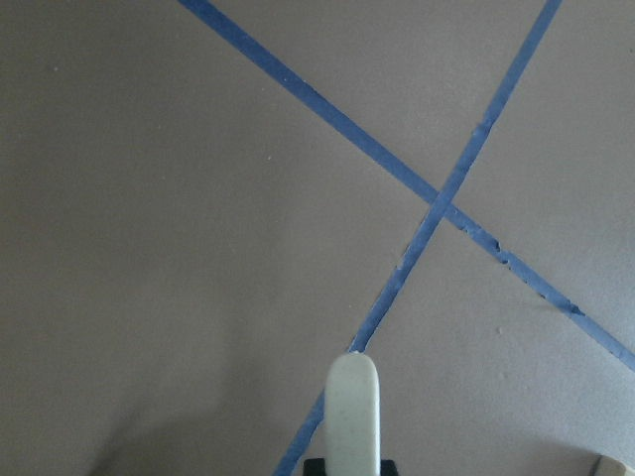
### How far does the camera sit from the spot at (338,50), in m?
0.248

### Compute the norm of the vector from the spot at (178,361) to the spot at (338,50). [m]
0.181

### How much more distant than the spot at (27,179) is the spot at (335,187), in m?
0.050

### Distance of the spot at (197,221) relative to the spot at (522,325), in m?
0.212

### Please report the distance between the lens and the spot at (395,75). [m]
0.260

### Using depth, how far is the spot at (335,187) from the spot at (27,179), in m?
0.144

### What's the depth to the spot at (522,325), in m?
0.296

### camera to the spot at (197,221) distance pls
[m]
0.224

